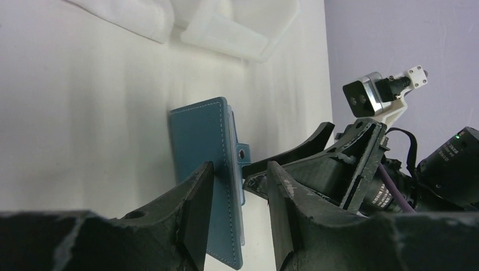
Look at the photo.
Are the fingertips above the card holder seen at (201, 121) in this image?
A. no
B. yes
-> A
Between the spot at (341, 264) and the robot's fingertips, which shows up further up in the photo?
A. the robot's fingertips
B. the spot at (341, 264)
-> A
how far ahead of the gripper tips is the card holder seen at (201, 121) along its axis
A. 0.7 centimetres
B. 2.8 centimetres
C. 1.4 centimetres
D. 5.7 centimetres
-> B
